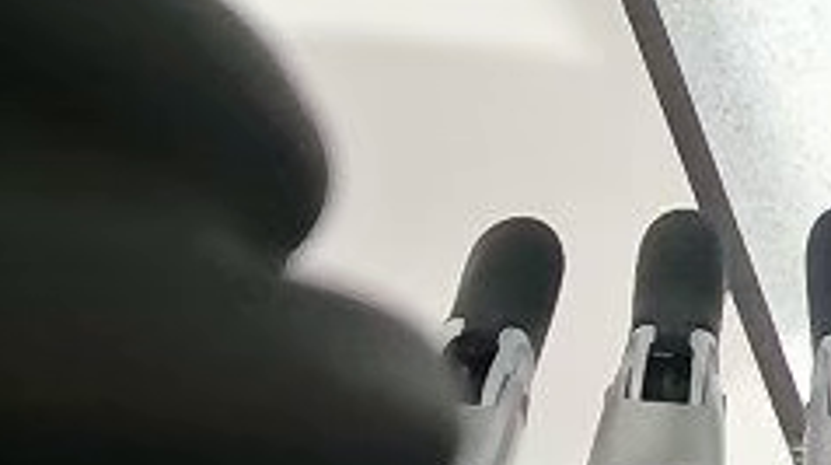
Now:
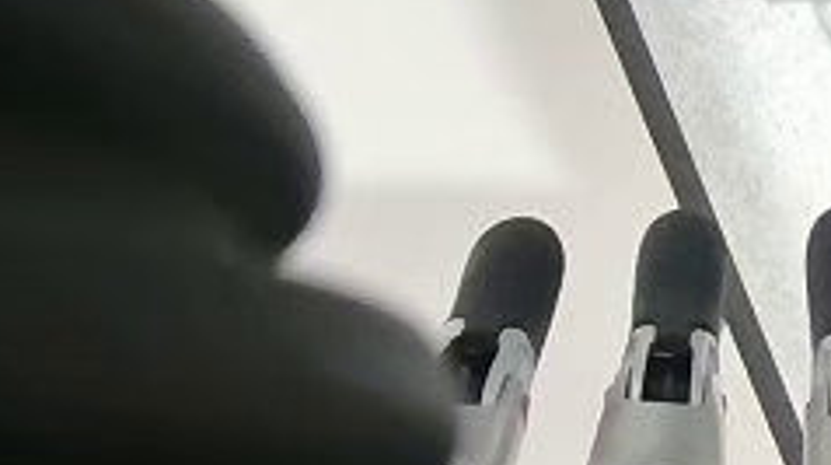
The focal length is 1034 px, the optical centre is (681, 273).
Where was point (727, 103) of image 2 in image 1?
[726, 33]
